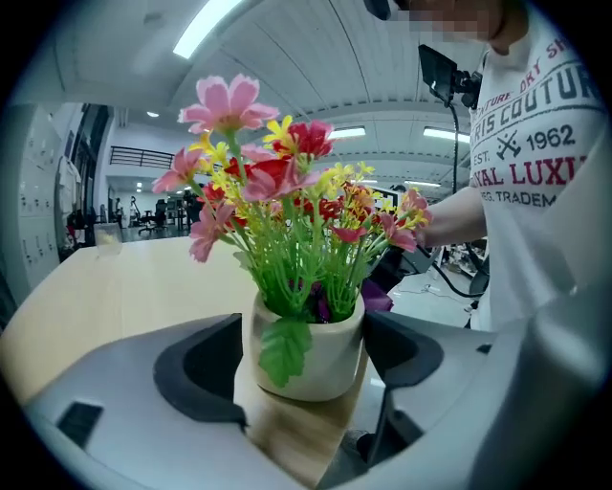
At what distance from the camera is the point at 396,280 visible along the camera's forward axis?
22.7 cm

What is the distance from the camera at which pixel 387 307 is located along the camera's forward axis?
19.9cm
